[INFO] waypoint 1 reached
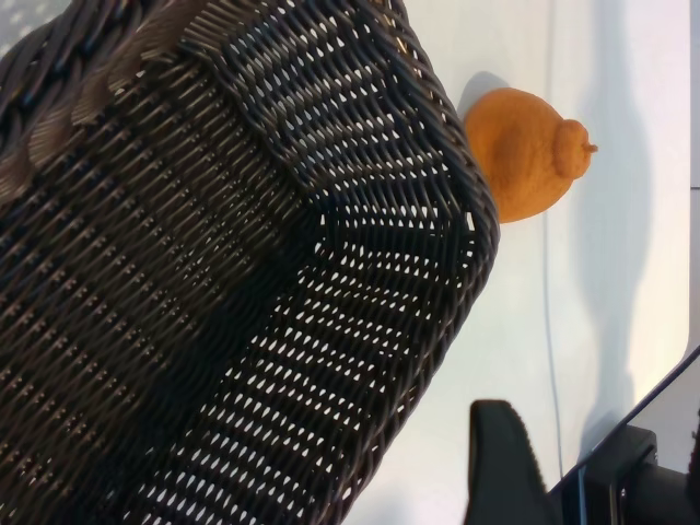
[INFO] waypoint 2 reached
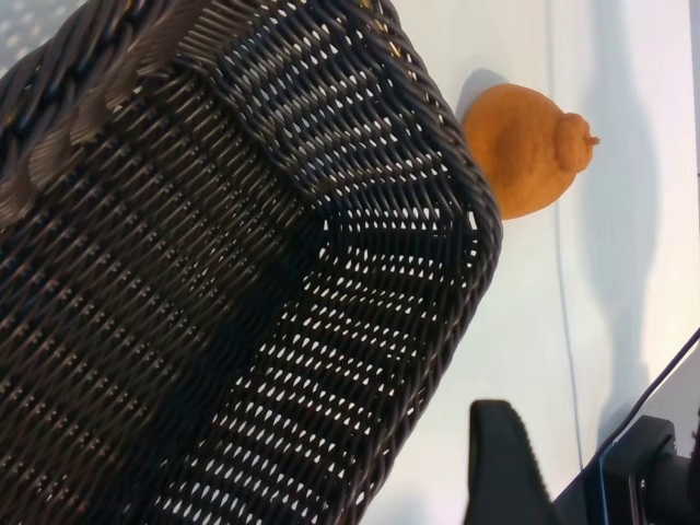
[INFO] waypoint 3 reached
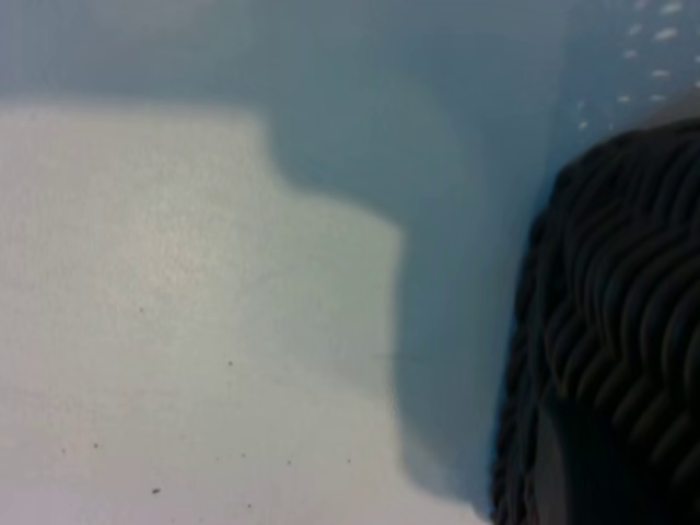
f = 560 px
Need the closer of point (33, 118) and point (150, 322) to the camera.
point (33, 118)
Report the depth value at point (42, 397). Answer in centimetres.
13.2 centimeters
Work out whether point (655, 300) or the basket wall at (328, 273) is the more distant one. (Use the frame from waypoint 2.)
point (655, 300)
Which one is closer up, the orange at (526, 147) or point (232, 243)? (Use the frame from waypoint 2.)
point (232, 243)
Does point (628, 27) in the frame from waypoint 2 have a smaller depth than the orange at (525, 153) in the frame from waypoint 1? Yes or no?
no
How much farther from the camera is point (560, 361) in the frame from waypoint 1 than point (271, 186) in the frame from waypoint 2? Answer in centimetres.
30.9 centimeters
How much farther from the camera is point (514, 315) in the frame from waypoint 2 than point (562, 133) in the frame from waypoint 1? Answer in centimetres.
11.0 centimeters
